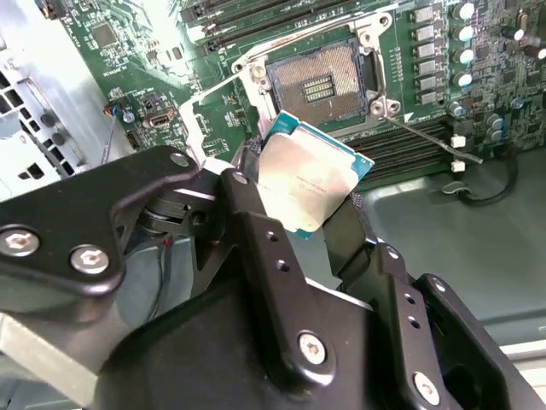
d(point x=427, y=240, the cpu at pixel x=311, y=183) ... 0.117 m.
distance from point x=243, y=157 to point x=314, y=351 ... 0.087 m.
est. distance point x=262, y=320 to point x=236, y=68 ... 0.191 m.
depth reading for the cpu at pixel x=311, y=183 ... 0.150 m.
